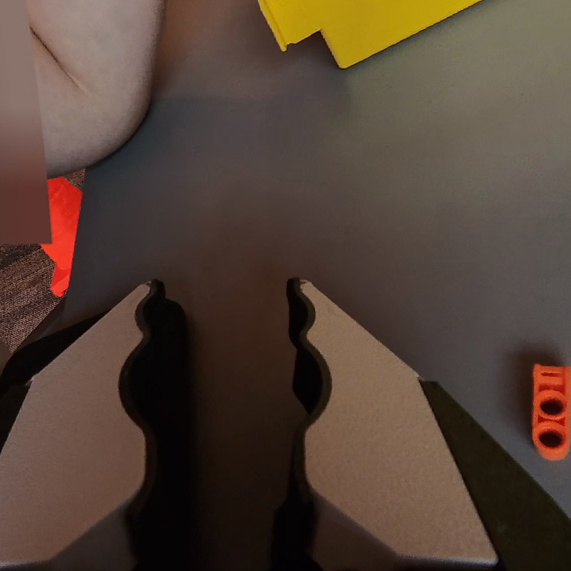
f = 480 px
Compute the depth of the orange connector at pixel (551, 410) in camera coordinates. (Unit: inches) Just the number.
5.0

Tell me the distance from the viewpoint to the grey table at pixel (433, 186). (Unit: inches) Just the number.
7.2

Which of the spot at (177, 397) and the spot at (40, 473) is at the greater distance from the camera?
spot at (177, 397)

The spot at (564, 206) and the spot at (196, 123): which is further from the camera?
spot at (196, 123)

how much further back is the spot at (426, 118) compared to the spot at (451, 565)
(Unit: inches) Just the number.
5.5

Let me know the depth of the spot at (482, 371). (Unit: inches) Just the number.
5.6

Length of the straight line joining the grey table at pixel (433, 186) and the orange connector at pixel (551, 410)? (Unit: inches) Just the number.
3.5

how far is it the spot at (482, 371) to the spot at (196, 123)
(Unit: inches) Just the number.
8.3

